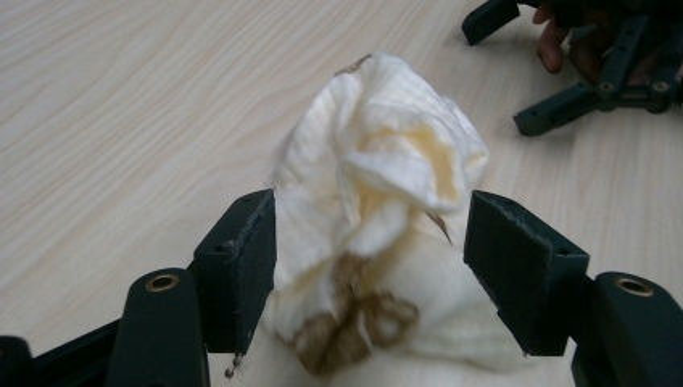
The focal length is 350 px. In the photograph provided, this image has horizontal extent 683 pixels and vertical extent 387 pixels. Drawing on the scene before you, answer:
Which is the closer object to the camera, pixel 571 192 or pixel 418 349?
pixel 418 349

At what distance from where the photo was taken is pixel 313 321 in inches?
4.76

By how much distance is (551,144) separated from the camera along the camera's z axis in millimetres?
229

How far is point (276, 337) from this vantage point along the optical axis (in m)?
0.145

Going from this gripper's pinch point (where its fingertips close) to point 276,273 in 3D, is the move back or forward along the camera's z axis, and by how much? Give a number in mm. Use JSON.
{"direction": "forward", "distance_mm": 26}

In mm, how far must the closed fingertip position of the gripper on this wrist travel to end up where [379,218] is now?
10

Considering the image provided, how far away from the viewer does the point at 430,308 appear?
0.119 meters

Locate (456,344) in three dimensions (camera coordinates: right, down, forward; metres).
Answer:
(0.047, 0.061, 0.142)

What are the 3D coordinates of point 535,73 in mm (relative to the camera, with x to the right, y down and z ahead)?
(150, -93, 269)

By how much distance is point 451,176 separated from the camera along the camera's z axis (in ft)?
0.388

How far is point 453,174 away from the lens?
11.8cm

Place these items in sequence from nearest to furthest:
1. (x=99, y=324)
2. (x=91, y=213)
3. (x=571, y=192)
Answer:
(x=99, y=324) → (x=91, y=213) → (x=571, y=192)

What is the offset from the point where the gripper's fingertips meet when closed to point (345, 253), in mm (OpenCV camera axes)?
(-8, 13, 8)

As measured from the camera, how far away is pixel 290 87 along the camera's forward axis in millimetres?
227

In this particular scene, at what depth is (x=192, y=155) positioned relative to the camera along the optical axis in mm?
190

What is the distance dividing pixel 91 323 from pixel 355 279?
11.0cm

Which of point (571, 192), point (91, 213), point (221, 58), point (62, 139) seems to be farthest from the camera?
point (221, 58)

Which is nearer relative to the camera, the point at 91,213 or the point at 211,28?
the point at 91,213

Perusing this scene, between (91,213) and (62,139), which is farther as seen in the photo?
(62,139)

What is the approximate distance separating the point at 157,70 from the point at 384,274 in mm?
197

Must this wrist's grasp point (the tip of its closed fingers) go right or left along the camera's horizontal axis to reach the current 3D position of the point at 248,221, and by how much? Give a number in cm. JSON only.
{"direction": "left", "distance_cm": 3.1}

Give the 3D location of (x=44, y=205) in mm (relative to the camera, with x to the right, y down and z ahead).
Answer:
(-141, 6, 164)

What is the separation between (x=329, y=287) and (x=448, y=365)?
70mm

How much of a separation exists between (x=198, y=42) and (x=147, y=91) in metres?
0.054

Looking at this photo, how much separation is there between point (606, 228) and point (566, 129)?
0.075 m

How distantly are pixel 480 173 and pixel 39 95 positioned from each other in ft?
0.844

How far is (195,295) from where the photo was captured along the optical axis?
0.062 meters
